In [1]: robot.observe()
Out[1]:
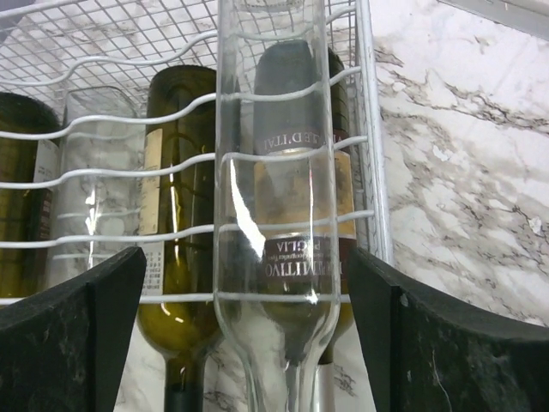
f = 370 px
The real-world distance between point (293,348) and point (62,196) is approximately 294 millimetres.
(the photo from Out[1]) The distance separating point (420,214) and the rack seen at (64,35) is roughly 437 millimetres.
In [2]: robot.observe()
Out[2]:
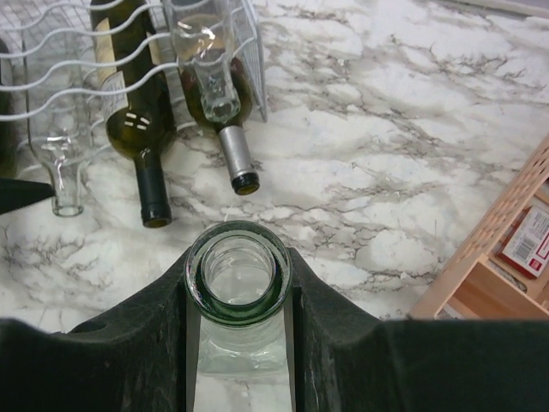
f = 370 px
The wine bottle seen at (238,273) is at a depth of 109 millimetres.
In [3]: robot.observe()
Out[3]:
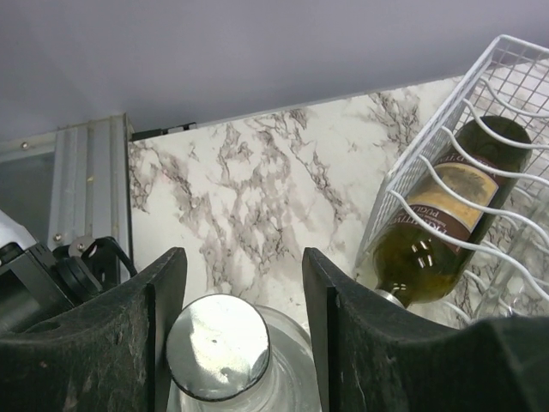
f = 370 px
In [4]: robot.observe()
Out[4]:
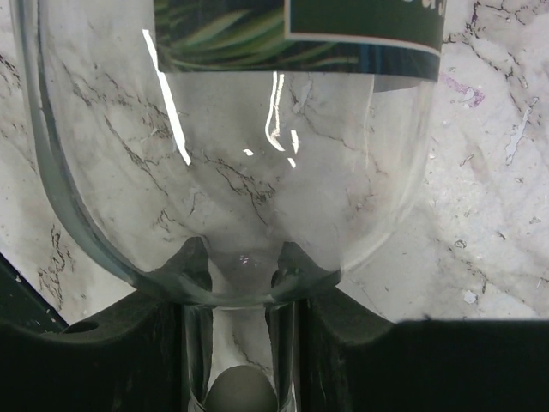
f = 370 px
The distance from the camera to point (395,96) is 132 millimetres.
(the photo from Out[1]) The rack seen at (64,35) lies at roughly 426 millimetres from the camera.
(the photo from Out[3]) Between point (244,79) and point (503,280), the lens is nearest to point (503,280).
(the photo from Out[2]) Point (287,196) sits 417 millimetres from the camera.
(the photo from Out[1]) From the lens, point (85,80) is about 400 millimetres away.
